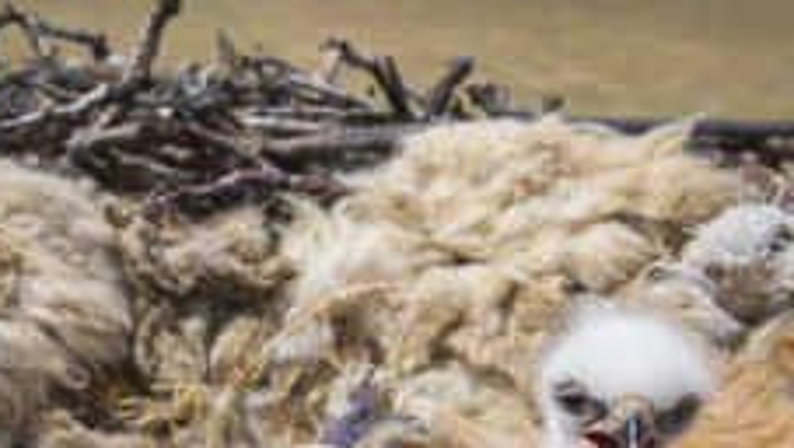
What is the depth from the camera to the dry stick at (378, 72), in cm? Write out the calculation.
Opposite edges: (330, 37), (414, 119)
Real span across the view ≈ 7.3 cm
Apparent span = √((414 - 330)² + (119 - 37)²) = 117 px
Focal length ≈ 1140 px
Distance from the camera = focal length · real span / apparent span = 1140 · 7.3 / 117 = 71.1 cm
